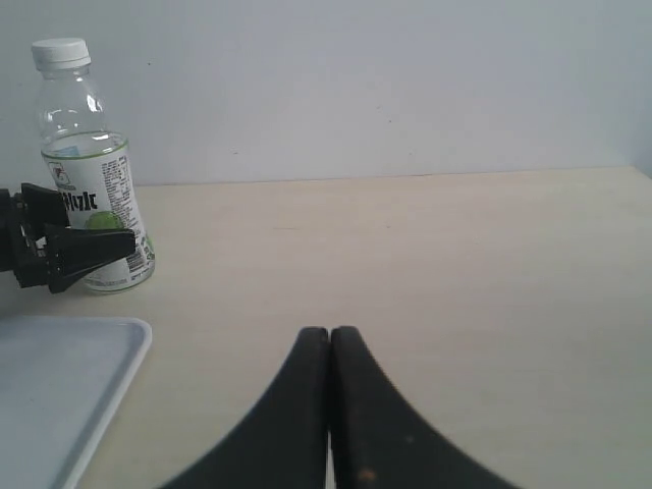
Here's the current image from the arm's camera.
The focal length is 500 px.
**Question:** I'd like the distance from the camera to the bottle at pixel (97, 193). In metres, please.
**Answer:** 0.417 m.

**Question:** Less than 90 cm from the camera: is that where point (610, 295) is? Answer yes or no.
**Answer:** Yes.

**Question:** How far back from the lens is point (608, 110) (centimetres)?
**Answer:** 65.8 cm.

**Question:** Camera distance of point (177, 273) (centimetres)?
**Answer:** 50.3 cm.

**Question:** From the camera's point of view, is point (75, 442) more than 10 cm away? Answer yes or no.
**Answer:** Yes.

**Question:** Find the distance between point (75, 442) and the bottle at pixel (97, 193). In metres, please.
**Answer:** 0.191 m.

